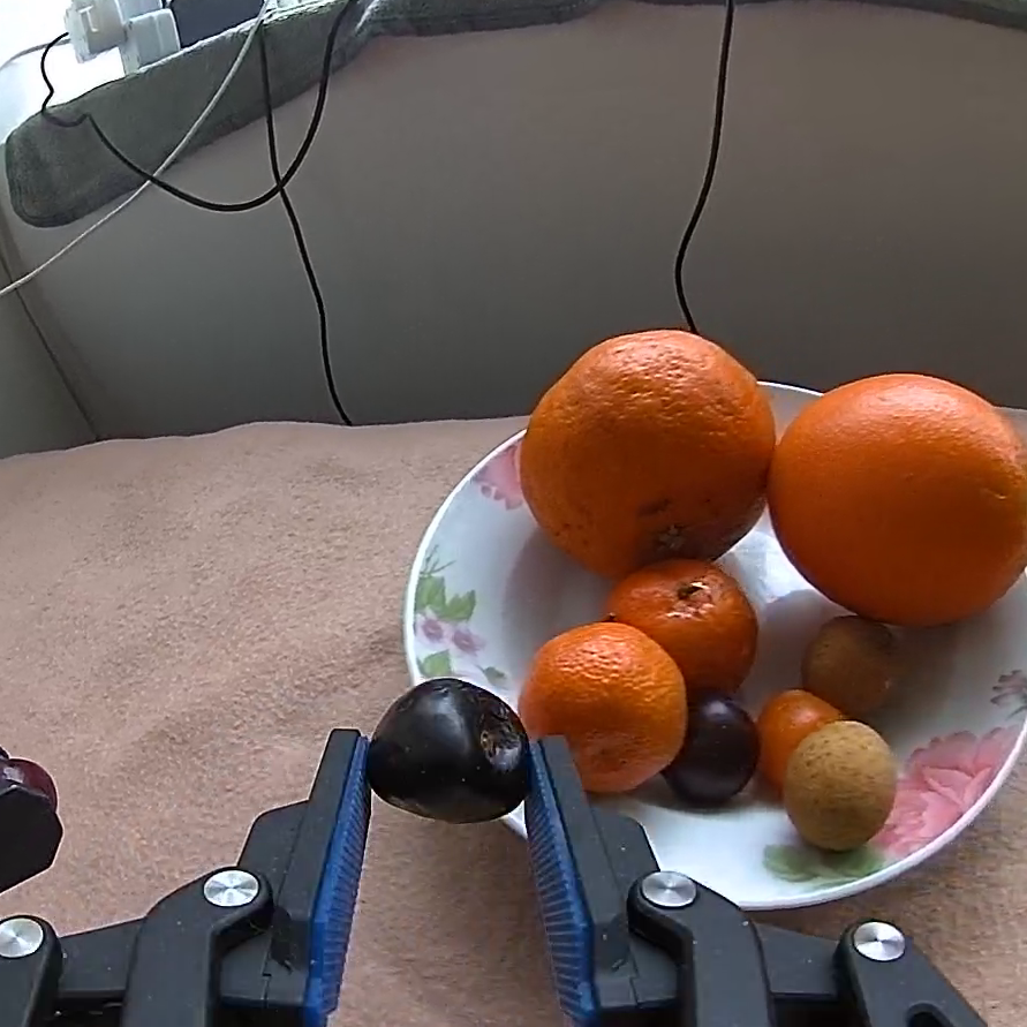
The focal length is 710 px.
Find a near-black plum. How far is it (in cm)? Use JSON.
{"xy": [450, 753], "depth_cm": 10.9}
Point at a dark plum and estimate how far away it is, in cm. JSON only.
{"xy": [715, 764], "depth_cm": 15.0}
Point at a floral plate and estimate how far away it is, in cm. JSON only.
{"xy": [968, 770], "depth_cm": 12.3}
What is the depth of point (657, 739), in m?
0.14
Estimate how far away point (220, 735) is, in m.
0.21
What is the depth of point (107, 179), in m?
0.39
